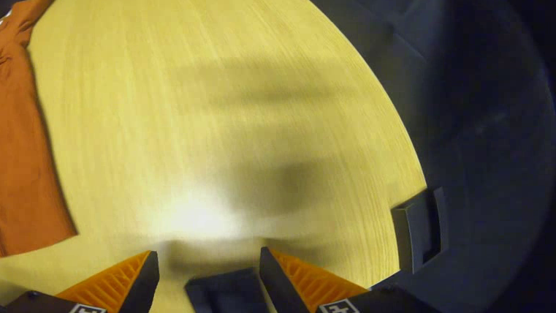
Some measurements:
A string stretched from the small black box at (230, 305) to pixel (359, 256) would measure 12 centimeters.
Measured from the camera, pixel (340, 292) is 9 centimeters away.
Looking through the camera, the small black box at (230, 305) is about 15 centimeters away.
